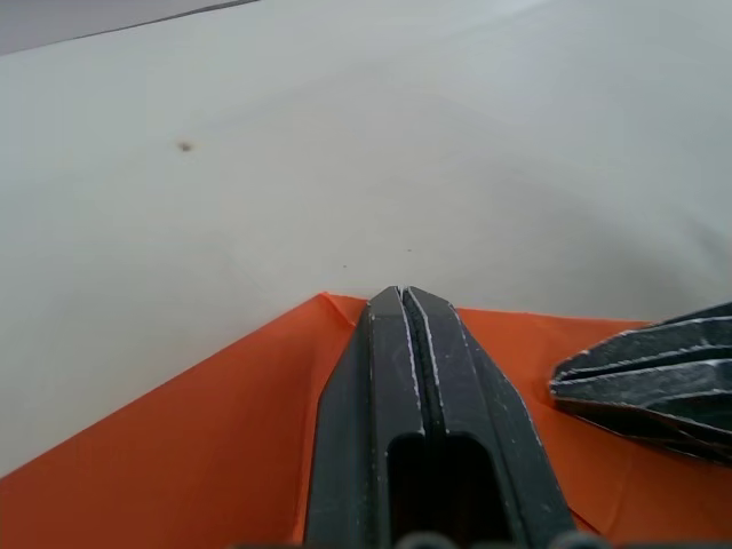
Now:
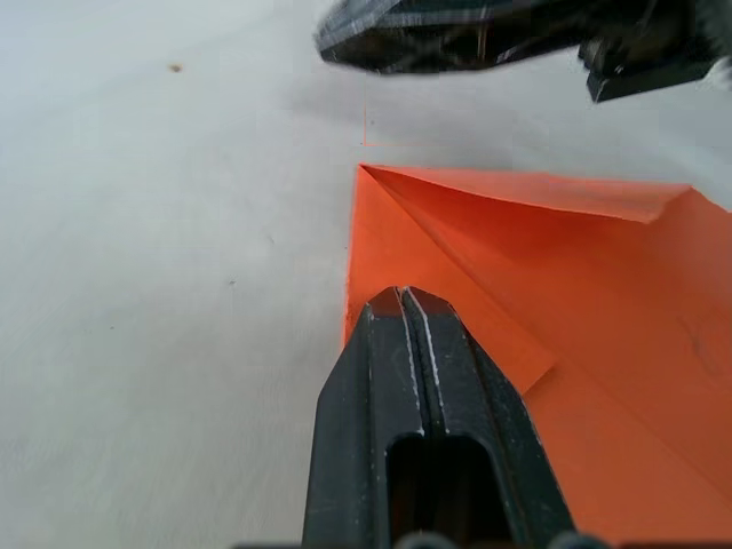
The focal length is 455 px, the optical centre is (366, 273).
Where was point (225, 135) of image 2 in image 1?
[231, 232]
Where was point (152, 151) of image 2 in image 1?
[145, 246]
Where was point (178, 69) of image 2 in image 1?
[188, 148]
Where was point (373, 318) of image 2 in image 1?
on the gripper
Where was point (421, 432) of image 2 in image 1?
on the gripper
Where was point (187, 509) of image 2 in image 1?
out of view
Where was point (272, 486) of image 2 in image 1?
out of view
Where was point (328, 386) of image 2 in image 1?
on the gripper
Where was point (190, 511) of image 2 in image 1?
out of view
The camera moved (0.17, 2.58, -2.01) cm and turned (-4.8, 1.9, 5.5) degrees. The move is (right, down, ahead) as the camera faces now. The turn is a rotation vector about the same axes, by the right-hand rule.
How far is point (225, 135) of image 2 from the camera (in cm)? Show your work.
Match in image 1: (231, 232)
Lens distortion: small
With the camera's turn undone = (231, 232) rotated by (4.8, -1.9, -5.5) degrees = (208, 207)
Parallax in y = 207 - 135 = 72 px
Pixels from centre = 207 - 273 = -66 px
Depth = (focal length · move down - pixels from centre · move ahead) / parallax = (455 · 2.58 - (-66) · (-2.01)) / 72 = (1173.9 - 132.66) / 72 = 1041.24 / 72 = 14.5 cm
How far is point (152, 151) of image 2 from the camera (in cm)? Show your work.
Match in image 1: (145, 246)
Lens distortion: small
With the camera's turn undone = (145, 246) rotated by (4.8, -1.9, -5.5) degrees = (121, 229)
Parallax in y = 229 - 151 = 78 px
Pixels from centre = 229 - 273 = -44 px
Depth = (focal length · move down - pixels from centre · move ahead) / parallax = (455 · 2.58 - (-44) · (-2.01)) / 78 = (1173.9 - 88.44) / 78 = 1085.46 / 78 = 13.9 cm
